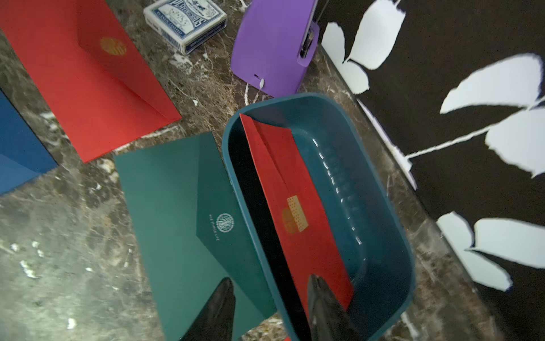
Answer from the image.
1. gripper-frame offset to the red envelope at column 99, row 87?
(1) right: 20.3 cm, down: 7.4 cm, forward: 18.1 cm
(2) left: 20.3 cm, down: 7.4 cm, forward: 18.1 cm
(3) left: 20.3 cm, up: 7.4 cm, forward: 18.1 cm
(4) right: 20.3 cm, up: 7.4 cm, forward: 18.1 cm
(3)
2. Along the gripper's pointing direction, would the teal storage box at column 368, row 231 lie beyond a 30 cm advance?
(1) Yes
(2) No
(2)
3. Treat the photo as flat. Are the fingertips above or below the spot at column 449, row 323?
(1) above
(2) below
(1)
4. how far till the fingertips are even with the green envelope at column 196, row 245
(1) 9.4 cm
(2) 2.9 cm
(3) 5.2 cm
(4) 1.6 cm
(1)
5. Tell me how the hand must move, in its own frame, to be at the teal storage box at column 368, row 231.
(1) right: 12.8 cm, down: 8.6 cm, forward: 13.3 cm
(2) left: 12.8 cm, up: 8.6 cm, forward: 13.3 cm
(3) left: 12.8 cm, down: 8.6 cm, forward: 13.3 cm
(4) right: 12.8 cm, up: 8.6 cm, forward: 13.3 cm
(1)
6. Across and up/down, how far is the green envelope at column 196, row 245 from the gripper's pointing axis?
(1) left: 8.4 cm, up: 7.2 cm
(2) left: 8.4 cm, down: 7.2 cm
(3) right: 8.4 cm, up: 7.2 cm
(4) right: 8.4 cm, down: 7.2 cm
(2)
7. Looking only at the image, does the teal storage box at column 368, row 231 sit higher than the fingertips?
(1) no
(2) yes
(2)
